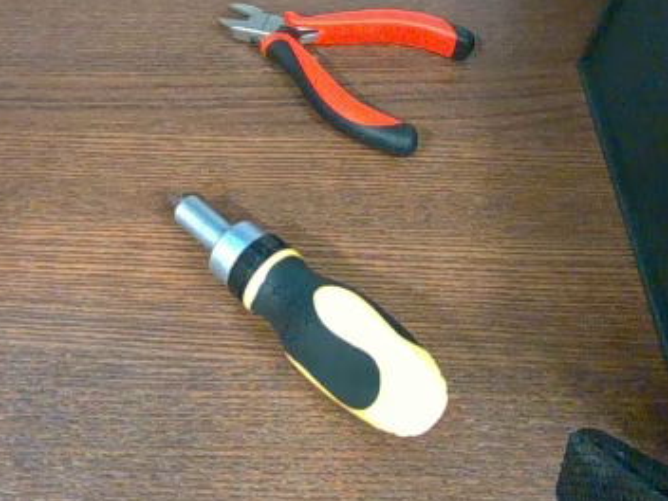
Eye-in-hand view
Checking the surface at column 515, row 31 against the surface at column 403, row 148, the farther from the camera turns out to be the surface at column 515, row 31.
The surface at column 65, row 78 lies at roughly 0.262 m from the camera.
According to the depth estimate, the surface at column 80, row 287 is 0.212 m from the camera.
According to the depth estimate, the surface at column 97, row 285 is 0.213 m from the camera.
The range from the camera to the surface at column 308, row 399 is 0.197 m.
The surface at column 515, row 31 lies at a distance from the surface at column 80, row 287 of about 0.219 m.
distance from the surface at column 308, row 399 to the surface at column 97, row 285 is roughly 0.085 m
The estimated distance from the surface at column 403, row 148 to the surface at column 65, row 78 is 0.152 m.
